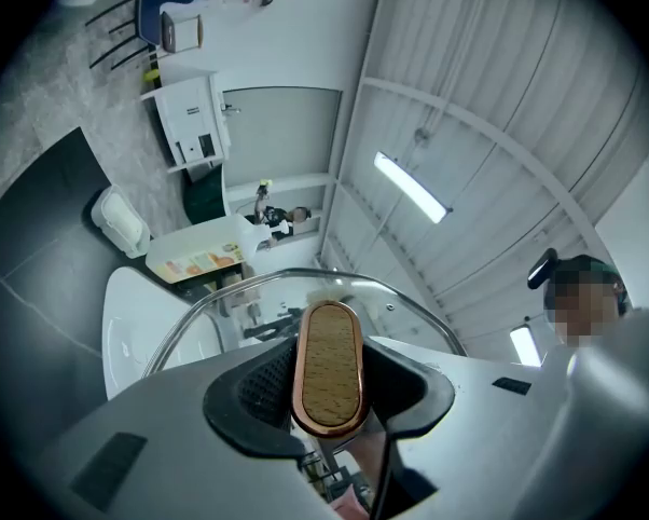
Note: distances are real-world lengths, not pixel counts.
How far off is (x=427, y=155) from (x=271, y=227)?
83.22 inches

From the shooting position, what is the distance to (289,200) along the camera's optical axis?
3388 mm

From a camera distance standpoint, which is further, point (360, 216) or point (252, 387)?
point (360, 216)

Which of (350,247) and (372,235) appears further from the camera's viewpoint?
(350,247)

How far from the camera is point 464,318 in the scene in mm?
1661

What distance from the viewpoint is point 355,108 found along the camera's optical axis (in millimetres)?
1993

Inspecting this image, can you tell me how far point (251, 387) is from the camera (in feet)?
0.208

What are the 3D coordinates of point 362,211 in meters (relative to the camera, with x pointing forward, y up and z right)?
(2.819, 0.861, 0.686)

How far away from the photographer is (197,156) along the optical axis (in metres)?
1.476

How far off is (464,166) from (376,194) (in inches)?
59.06

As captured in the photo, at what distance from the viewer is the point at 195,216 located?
6.476ft

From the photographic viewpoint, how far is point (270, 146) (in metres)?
2.303

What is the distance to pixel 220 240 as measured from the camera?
0.278 meters

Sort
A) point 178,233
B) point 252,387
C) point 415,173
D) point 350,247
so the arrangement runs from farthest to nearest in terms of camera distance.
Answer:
point 350,247
point 415,173
point 178,233
point 252,387

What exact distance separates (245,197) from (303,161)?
51.04 inches

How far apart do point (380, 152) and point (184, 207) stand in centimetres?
277.8

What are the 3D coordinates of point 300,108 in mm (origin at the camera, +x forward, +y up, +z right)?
(1957, 2336, -378)

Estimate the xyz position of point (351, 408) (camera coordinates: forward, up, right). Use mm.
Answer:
(67, -77, 14)

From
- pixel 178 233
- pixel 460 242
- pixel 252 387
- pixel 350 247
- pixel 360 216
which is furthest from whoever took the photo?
pixel 350 247

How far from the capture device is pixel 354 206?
324.3 centimetres

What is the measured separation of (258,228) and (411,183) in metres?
1.812

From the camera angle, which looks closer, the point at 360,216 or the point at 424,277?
the point at 424,277

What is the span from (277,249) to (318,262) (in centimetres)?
141.1
